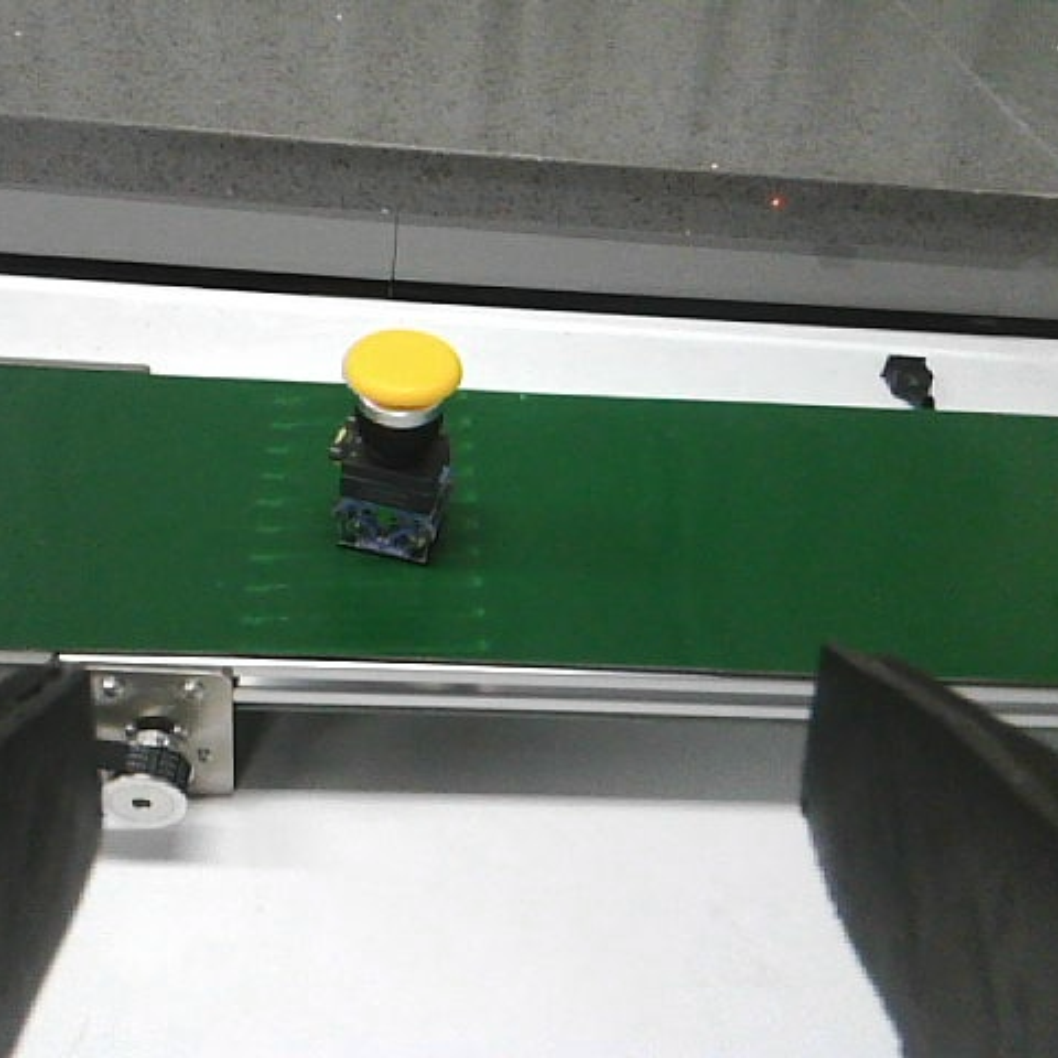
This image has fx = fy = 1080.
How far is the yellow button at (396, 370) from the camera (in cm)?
34.2
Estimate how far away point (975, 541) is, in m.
0.41
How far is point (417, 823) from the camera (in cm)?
38.0
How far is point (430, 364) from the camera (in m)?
0.34
